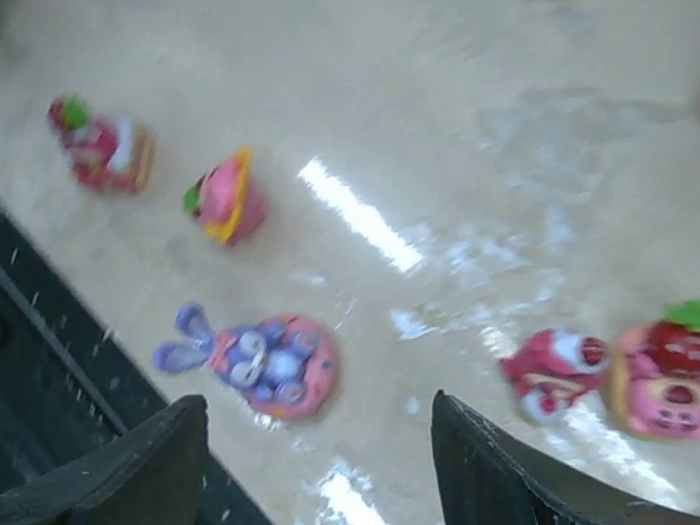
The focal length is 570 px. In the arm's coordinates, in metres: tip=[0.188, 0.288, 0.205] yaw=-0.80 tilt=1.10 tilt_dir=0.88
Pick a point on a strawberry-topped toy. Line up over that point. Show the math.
Strawberry-topped toy: at (670, 362)
Where the gripper would land: (392, 432)
Offset right in the image ≈ 0.135 m
Offset up in the image ≈ 0.029 m
Image right, in the arm's axes = (cos(yaw), sin(yaw)) = (cos(-0.80), sin(-0.80)) = (0.697, -0.717)
Image up, in the arm's axes = (-sin(yaw), cos(yaw)) = (0.717, 0.697)
Move = offset right * image right + offset up * image up = 0.135 * (0.697, -0.717) + 0.029 * (0.717, 0.697) = (0.115, -0.077) m
Goal = tip + move = (0.188, 0.288) + (0.115, -0.077) = (0.303, 0.211) m
Distance to move = sqrt(0.115^2 + (-0.077)^2) = 0.138 m
Lined up to begin with (within 0.02 m)? 0.138 >= 0.02, so no
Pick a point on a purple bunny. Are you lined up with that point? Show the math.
Purple bunny: at (256, 359)
Where the gripper would land: (392, 432)
Offset right in the image ≈ -0.068 m
Offset up in the image ≈ 0.039 m
Image right, in the arm's axes = (cos(yaw), sin(yaw)) = (cos(-0.80), sin(-0.80)) = (0.697, -0.717)
Image up, in the arm's axes = (-sin(yaw), cos(yaw)) = (0.717, 0.697)
Move = offset right * image right + offset up * image up = -0.068 * (0.697, -0.717) + 0.039 * (0.717, 0.697) = (-0.019, 0.076) m
Goal = tip + move = (0.188, 0.288) + (-0.019, 0.076) = (0.169, 0.364) m
Distance to move = sqrt((-0.019)^2 + 0.076^2) = 0.078 m
Lined up (within 0.02 m)? 0.078 >= 0.02, so no
